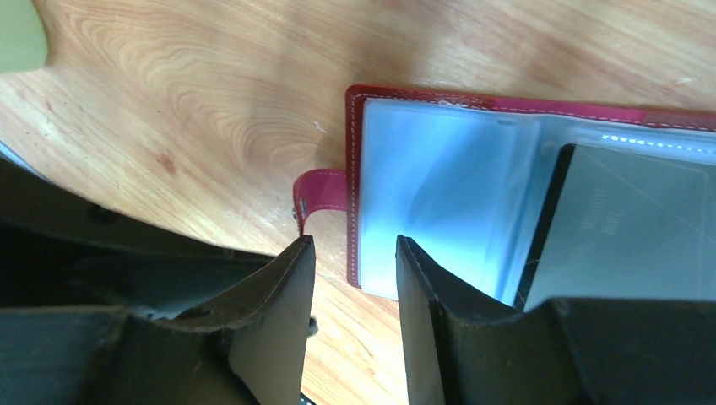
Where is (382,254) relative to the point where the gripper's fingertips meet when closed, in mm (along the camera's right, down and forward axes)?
(19, 7, 19)

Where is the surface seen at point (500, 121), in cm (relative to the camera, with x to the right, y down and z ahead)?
(5.0, -2.7, 12.4)

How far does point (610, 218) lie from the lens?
117 mm

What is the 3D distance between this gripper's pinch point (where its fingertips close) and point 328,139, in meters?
0.051

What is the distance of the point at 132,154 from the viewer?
25.2 centimetres

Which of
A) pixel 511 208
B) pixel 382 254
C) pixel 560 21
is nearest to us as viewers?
pixel 560 21

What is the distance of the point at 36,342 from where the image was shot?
32 mm

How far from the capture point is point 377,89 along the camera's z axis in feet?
0.485

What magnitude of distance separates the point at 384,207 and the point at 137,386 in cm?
12.6

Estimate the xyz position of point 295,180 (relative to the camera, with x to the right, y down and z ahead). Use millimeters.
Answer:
(-29, -10, 181)

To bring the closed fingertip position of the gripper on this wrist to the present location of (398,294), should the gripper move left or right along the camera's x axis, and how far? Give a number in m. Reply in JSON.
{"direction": "right", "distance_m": 0.022}

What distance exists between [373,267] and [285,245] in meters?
0.064

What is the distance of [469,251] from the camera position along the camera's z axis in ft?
0.483

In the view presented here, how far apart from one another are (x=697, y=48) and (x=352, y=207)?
125 mm

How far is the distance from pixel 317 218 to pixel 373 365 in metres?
0.100

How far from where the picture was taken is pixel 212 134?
0.206 meters

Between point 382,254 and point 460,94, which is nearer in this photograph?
point 460,94

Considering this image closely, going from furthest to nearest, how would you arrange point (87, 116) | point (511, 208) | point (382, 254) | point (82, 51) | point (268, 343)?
point (87, 116) → point (82, 51) → point (382, 254) → point (511, 208) → point (268, 343)

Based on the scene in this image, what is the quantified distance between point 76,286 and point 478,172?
5.77 inches

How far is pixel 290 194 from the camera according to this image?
195 millimetres

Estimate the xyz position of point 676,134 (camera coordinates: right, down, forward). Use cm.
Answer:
(9.4, -1.9, 10.4)

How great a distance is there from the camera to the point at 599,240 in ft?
0.395

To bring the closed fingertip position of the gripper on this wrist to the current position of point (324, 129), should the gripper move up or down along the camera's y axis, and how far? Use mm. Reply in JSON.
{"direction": "up", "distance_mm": 51}

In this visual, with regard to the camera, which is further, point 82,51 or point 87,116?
point 87,116

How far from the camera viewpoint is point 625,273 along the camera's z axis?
12.1 centimetres

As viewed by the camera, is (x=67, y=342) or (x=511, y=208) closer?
(x=67, y=342)
